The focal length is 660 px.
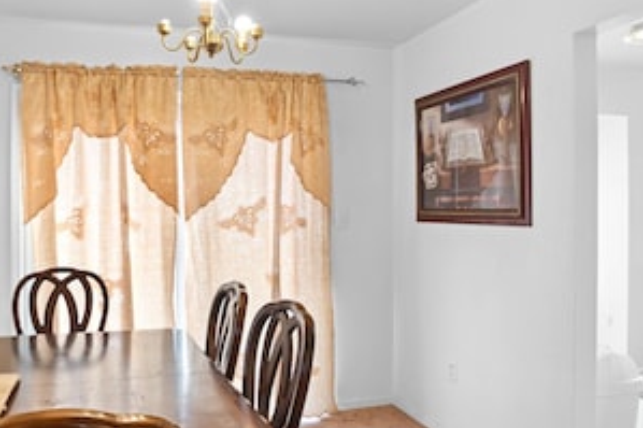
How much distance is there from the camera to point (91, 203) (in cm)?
390

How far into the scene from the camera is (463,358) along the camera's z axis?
12.2 ft

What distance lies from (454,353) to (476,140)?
1228 mm

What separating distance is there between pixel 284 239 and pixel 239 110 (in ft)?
2.86

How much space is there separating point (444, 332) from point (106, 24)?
2.74m

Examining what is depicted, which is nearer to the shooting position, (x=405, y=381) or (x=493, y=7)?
(x=493, y=7)

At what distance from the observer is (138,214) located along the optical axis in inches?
157

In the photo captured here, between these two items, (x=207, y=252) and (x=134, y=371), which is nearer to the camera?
(x=134, y=371)

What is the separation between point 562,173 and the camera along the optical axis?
9.66 feet

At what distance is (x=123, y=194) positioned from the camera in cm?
391

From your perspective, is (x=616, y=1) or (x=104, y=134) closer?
(x=616, y=1)

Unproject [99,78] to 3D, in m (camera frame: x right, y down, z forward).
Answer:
(-1.32, -0.80, 3.91)

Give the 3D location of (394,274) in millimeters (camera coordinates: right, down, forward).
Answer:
(504, 424, 4599)

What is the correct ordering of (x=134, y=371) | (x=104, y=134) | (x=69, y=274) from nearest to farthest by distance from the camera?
1. (x=134, y=371)
2. (x=69, y=274)
3. (x=104, y=134)

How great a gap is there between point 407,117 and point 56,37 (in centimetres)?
224

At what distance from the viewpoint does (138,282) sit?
3.95 metres

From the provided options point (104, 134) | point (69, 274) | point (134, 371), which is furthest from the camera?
point (104, 134)

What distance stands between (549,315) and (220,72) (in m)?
2.42

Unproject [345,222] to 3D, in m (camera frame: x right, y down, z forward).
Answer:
(0.16, 0.06, 4.50)

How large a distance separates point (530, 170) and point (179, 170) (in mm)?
2081

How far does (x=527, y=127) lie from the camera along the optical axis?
317cm

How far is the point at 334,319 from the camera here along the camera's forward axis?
4428 millimetres

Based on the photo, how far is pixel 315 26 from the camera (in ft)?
13.3
